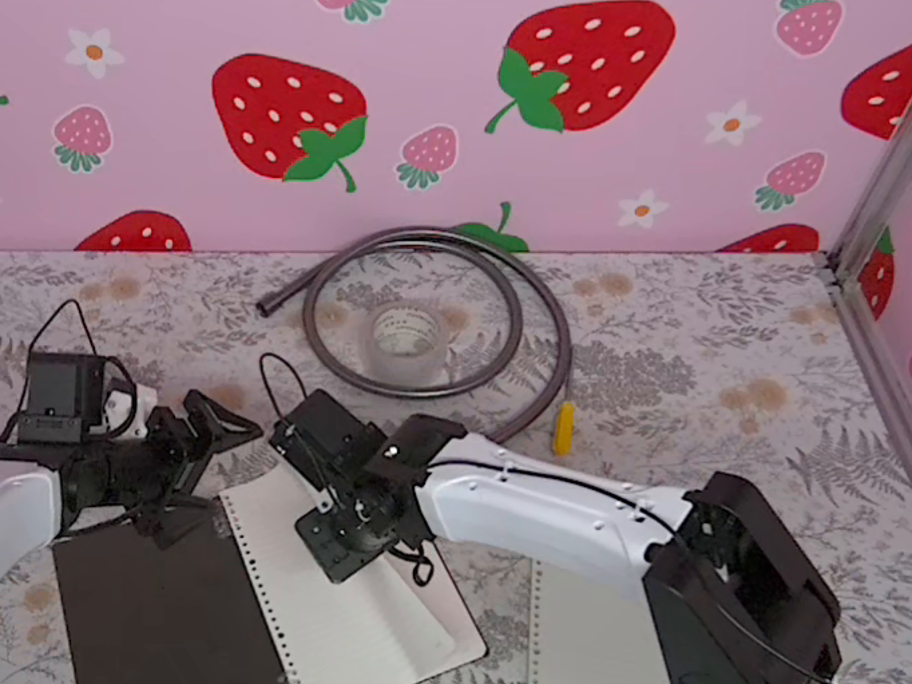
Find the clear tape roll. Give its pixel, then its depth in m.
(404, 339), 1.157 m
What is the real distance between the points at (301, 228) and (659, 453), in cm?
50.9
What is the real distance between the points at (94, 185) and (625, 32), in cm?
63.4
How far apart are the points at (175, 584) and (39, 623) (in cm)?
13.3
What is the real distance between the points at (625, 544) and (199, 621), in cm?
50.1
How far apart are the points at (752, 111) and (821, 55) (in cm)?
8.9
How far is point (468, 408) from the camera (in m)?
1.09
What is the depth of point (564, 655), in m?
0.90
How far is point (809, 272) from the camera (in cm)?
123.7
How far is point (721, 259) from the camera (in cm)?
125.0
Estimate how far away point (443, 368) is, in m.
1.13
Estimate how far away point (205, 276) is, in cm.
122.8
